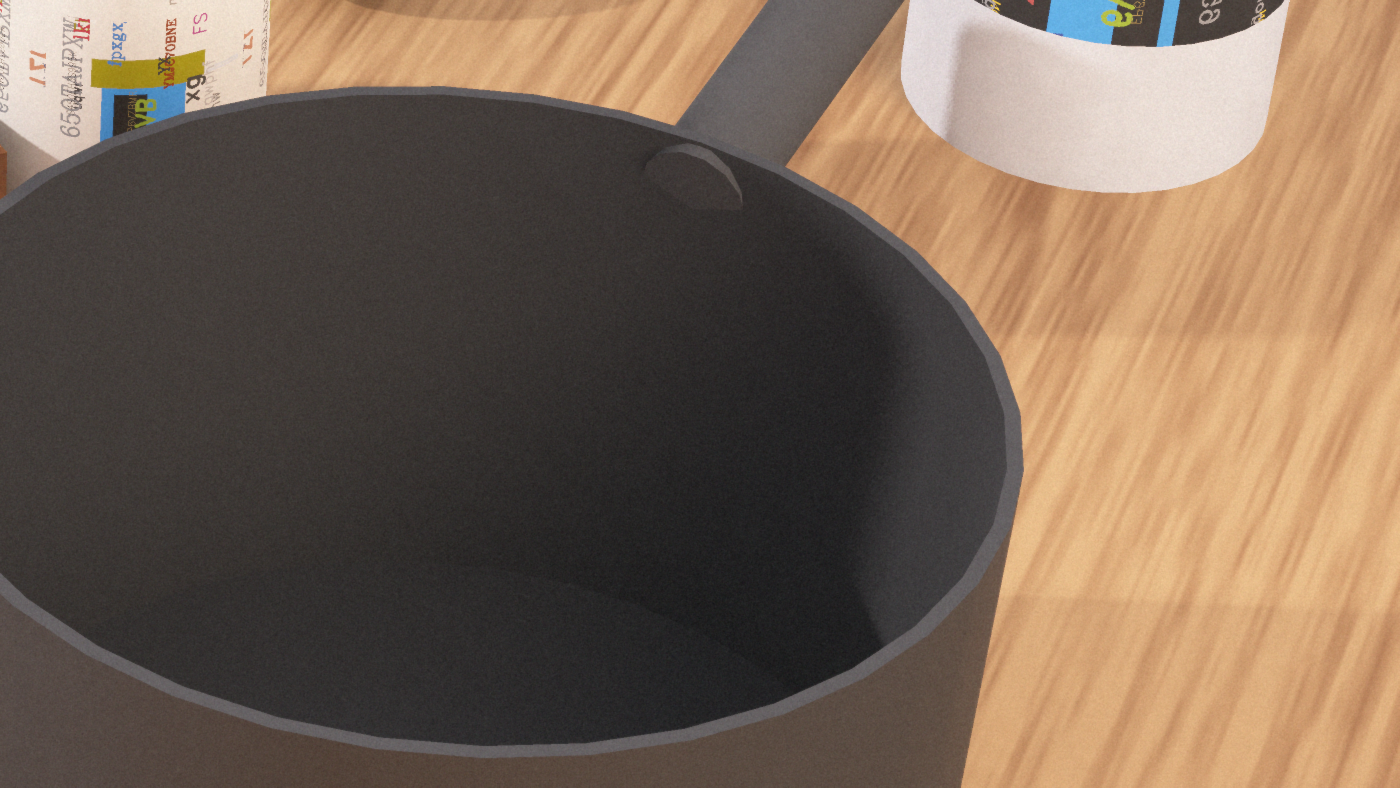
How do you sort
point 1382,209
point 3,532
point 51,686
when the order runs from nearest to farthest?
point 51,686
point 3,532
point 1382,209

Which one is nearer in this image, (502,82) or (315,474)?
(315,474)

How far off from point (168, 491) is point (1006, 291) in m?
0.23

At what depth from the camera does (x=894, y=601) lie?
39.11 inches

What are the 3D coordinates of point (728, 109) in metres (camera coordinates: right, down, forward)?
(0.005, -0.055, 0.997)

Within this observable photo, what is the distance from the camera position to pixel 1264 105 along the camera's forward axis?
1.22 m

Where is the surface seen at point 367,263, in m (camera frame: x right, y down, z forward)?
(-0.065, -0.025, 1.013)

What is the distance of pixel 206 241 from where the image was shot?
3.266 ft

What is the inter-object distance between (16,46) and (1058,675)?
0.25 metres

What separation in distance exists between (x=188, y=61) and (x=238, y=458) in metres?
0.10

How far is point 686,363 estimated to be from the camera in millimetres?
1016

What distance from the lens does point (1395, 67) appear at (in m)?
1.26

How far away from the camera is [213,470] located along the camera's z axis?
1028 mm

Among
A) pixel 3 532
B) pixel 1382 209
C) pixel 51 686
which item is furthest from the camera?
pixel 1382 209

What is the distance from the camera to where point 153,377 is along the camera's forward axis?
1.00 m

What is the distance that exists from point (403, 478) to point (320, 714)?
0.186 ft

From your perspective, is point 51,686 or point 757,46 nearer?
point 51,686

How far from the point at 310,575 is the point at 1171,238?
24.3cm

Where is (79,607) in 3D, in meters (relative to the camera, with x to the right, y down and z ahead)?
(-0.122, 0.042, 1.022)

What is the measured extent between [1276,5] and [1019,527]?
0.17 m

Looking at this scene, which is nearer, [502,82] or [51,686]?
[51,686]

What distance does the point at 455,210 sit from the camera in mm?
1008

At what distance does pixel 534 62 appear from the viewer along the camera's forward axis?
4.008 ft
